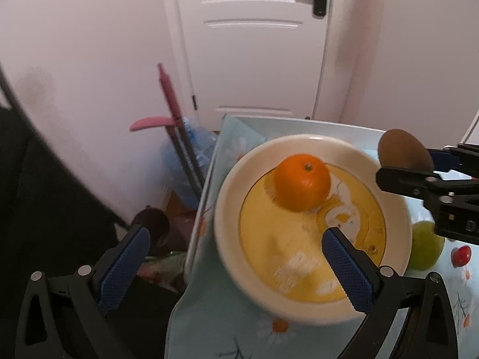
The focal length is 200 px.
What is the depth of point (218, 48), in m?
0.944
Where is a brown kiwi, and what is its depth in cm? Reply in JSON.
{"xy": [403, 153], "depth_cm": 11.1}
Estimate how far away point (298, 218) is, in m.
0.194
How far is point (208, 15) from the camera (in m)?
0.798
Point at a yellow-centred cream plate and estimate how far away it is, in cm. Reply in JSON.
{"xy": [228, 231], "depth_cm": 16.9}
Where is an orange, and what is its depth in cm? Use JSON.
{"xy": [303, 186], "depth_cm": 17.2}
